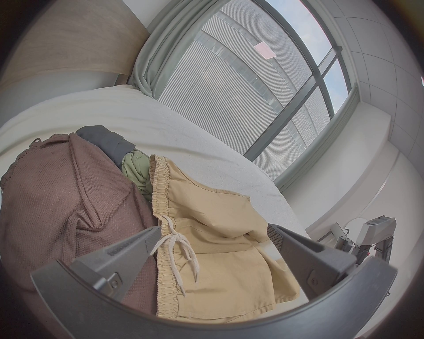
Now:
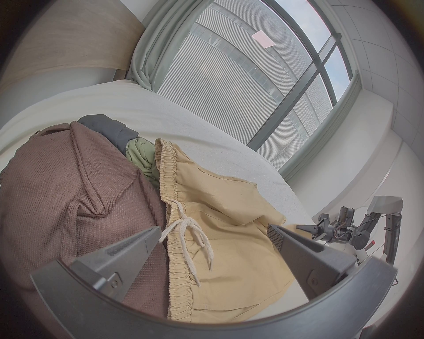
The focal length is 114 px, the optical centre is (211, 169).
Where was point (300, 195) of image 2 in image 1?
[296, 206]
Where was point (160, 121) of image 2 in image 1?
[158, 131]
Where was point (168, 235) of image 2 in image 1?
[158, 248]
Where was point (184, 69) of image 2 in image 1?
[185, 78]
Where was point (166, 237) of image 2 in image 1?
[156, 250]
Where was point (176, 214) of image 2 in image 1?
[167, 230]
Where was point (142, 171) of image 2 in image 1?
[136, 185]
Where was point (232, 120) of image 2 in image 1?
[230, 130]
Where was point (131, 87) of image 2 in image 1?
[132, 93]
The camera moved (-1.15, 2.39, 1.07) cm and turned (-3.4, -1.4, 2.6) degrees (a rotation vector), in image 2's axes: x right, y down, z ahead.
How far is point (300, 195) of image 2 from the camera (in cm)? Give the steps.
In image 1: (296, 206)
Lens distortion: too large to triangulate
Depth ≈ 163.6 cm
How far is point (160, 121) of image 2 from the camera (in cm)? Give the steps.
In image 1: (158, 131)
Lens distortion: too large to triangulate
Depth ≈ 44.7 cm
